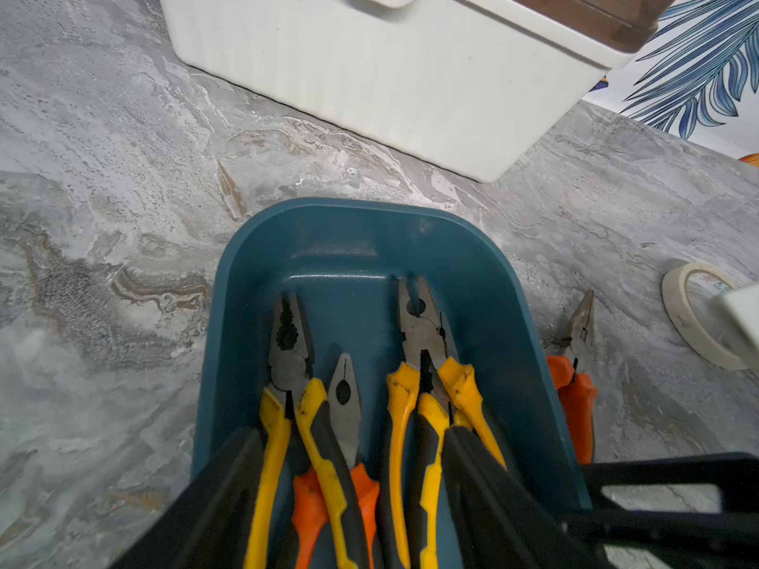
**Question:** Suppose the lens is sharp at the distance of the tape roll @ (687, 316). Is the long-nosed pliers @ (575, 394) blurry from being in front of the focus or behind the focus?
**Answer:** In front of the focus

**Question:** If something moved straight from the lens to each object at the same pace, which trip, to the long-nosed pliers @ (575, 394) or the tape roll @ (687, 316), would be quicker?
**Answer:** The long-nosed pliers

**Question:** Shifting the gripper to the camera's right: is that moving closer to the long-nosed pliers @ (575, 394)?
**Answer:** Yes

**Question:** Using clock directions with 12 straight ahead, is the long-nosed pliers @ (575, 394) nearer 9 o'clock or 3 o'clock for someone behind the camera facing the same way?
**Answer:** 3 o'clock

